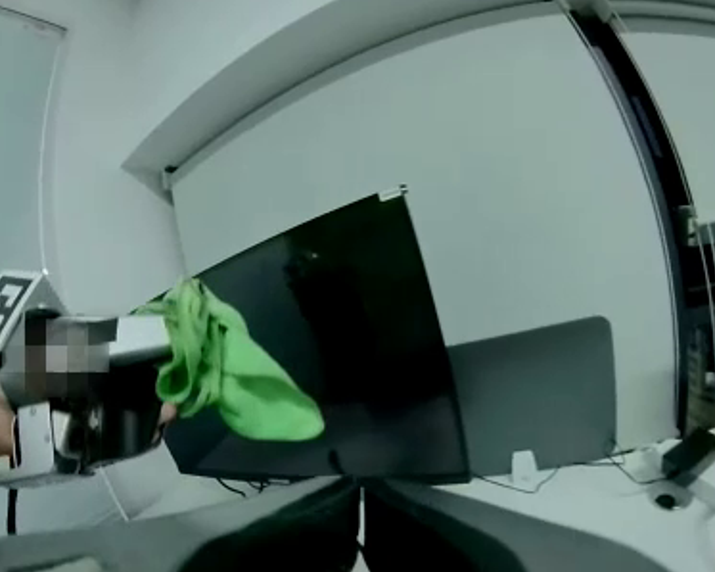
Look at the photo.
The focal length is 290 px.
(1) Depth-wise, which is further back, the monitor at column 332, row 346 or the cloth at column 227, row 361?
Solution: the monitor
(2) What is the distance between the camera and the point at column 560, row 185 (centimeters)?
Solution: around 52.7 cm
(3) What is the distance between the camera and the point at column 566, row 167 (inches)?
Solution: around 20.6 in
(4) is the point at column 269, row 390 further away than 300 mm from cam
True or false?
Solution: false
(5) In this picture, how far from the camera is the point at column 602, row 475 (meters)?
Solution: around 0.307 m
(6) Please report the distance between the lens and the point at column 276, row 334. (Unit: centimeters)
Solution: around 36.6 cm
